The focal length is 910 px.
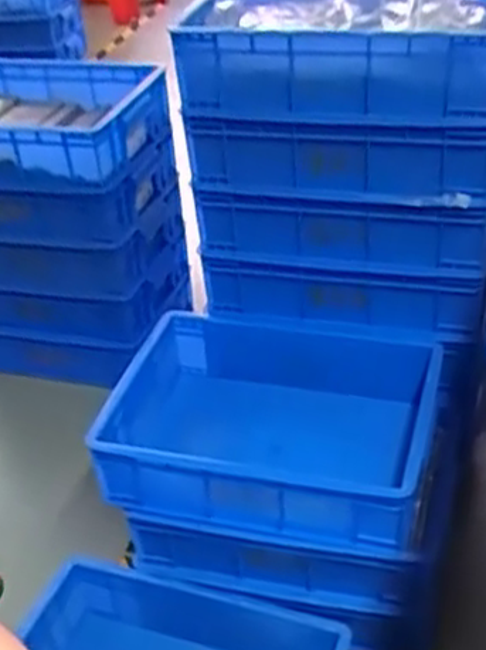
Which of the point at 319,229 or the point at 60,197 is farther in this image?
the point at 60,197

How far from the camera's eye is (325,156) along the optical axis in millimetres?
1142

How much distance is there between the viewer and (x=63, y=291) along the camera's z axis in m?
1.59

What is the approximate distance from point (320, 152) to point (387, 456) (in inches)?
17.81

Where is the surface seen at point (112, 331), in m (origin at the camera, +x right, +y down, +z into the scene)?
(-0.229, 0.012, 1.601)

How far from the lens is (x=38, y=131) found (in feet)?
4.65

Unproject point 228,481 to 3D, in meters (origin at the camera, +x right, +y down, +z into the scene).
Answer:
(-0.017, 0.185, 1.070)

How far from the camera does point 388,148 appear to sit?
3.632 feet

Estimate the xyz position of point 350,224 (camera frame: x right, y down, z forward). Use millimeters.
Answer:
(139, -129, 1181)

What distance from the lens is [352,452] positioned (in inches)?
52.15

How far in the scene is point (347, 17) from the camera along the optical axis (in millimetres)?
1185

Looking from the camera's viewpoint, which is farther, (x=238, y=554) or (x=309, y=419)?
(x=309, y=419)

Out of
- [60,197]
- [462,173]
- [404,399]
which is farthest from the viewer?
[60,197]

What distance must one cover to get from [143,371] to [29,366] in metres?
0.52

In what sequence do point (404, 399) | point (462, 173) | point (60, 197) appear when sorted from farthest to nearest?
1. point (60, 197)
2. point (404, 399)
3. point (462, 173)

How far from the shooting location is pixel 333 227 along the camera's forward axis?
1191mm

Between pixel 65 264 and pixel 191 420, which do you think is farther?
pixel 65 264

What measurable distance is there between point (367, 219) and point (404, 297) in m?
0.12

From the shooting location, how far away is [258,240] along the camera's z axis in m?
1.24

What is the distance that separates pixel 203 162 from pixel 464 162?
1.105 feet

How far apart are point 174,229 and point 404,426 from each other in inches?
25.70

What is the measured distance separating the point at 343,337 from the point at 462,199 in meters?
0.27

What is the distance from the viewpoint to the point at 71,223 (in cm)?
150.8
